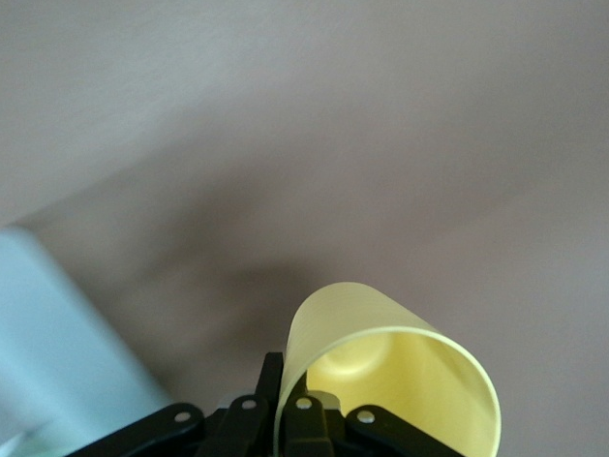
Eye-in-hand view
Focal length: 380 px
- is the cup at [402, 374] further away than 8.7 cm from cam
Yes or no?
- yes
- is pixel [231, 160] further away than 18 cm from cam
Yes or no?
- yes
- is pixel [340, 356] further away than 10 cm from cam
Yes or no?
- yes
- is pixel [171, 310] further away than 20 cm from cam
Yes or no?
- yes
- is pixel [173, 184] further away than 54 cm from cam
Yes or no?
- no
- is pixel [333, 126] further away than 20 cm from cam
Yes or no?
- yes
